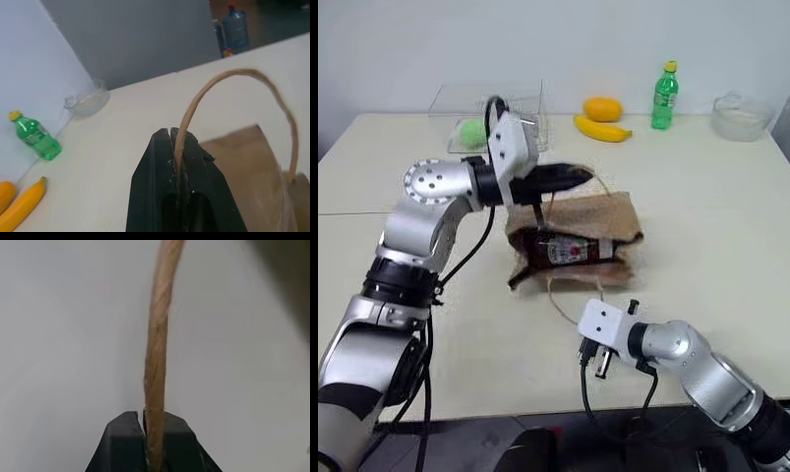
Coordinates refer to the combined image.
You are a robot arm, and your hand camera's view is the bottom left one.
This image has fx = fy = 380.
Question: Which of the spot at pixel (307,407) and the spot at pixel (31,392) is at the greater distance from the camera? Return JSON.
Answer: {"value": "spot at pixel (307,407)"}

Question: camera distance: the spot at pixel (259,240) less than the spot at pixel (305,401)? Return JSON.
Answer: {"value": false}

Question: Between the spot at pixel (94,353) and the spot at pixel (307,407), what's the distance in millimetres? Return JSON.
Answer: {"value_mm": 67}

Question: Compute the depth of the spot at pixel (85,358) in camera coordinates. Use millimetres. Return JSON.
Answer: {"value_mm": 105}

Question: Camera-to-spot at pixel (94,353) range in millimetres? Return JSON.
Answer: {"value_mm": 106}

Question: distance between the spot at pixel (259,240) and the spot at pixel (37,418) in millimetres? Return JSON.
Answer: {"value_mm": 102}

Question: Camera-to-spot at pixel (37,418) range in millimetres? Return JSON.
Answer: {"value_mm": 95}

